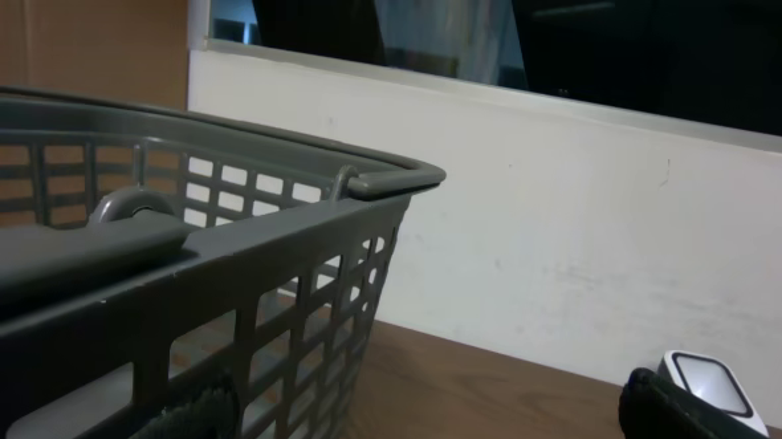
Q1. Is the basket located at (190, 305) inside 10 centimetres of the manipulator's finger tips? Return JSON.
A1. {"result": true}

